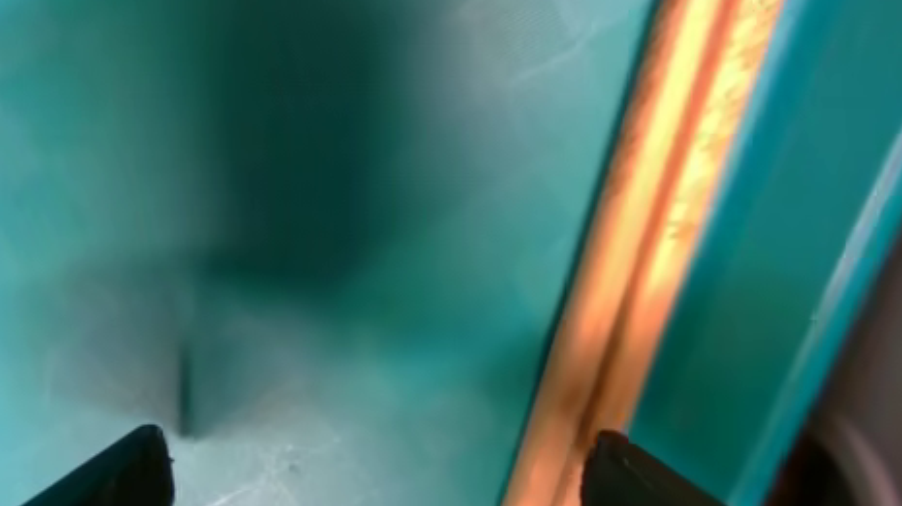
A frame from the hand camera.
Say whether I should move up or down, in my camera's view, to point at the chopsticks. Up.
